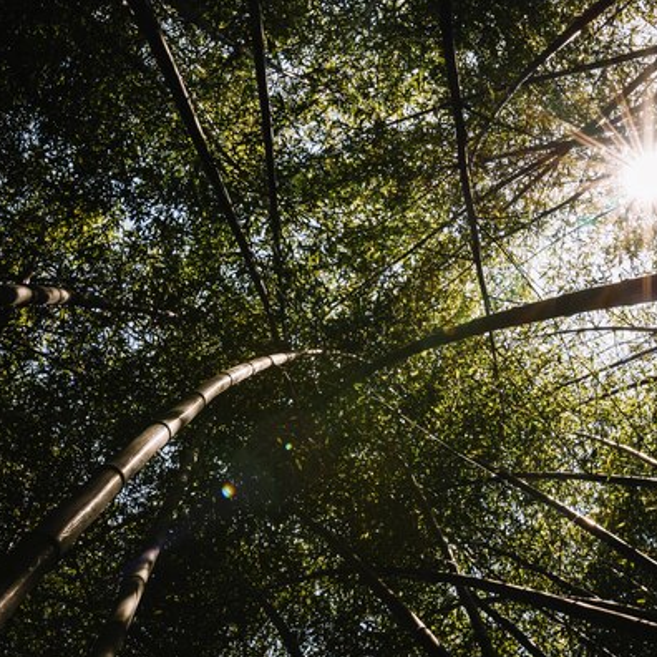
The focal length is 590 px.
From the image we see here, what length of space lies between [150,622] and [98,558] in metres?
0.80

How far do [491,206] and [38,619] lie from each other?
16.0 feet

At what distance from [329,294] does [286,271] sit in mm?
432

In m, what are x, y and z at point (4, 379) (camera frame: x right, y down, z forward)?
(-2.56, 0.40, 4.58)

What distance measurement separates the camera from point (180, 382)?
462 centimetres

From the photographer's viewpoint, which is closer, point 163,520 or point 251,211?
point 163,520

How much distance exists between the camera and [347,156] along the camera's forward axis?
4.76 m

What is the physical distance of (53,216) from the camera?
4.59 meters

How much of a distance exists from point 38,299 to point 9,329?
6.40 feet

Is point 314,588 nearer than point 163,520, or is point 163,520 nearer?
point 163,520

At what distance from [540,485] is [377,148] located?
303cm

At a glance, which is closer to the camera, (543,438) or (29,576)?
(29,576)

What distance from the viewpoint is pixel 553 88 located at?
477 cm

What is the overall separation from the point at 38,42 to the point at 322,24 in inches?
79.7

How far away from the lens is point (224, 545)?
451 centimetres

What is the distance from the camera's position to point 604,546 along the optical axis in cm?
504

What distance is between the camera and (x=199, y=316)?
15.7 feet

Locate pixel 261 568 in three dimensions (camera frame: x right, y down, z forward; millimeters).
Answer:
(-533, 1898, 4559)

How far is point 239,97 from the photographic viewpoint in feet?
15.8

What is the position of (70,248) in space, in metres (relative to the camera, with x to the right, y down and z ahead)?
(-2.04, -0.63, 4.65)

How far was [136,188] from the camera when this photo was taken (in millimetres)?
4587

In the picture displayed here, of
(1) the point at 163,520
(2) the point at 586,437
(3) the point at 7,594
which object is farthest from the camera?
(2) the point at 586,437

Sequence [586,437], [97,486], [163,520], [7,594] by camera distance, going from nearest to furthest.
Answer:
[7,594] → [97,486] → [163,520] → [586,437]
